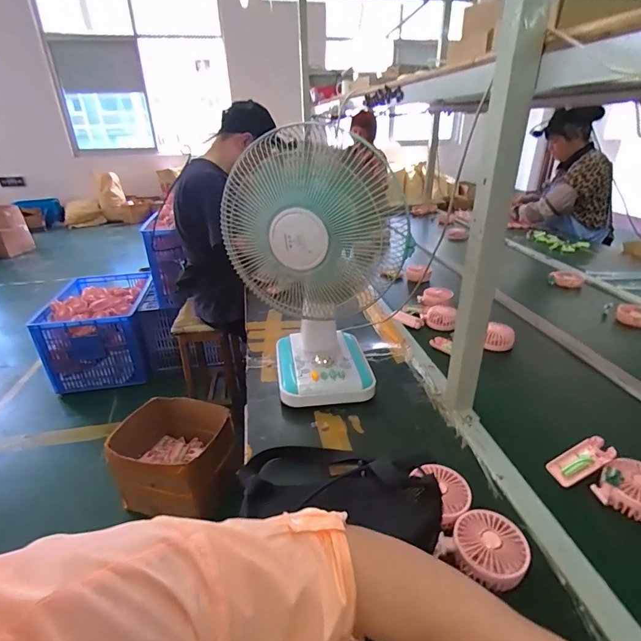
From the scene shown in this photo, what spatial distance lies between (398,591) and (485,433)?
42.6 centimetres

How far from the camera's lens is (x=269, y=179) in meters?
0.657

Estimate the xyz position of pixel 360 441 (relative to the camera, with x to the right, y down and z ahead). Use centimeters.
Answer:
(7.6, 22.8, 71.9)

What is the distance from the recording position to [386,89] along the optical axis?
0.944 meters

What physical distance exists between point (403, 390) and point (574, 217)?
1423 millimetres

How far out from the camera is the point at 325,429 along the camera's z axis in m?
0.717

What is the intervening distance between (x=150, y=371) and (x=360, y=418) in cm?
160.8

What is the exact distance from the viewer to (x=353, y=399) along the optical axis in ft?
2.514

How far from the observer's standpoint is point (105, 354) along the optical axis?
1921 millimetres

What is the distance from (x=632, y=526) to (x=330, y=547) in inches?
25.68

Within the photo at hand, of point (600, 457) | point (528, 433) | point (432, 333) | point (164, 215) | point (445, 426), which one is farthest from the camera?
point (164, 215)

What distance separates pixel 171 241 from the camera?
1795 mm

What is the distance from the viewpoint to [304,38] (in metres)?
1.798

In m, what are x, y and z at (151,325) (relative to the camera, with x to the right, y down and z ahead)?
(-0.874, 0.028, 1.972)

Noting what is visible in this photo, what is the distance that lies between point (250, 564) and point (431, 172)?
2299 mm

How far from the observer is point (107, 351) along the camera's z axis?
1919mm

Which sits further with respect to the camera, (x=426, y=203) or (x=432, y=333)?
(x=426, y=203)

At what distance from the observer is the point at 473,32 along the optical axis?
2.344 ft

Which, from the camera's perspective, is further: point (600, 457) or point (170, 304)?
point (170, 304)

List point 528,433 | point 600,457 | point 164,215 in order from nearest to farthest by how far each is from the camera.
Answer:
1. point 600,457
2. point 528,433
3. point 164,215

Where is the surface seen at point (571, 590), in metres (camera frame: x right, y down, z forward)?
(0.304, 0.328, 0.464)

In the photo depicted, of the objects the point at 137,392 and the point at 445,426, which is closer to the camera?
the point at 445,426

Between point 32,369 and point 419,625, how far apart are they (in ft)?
7.993
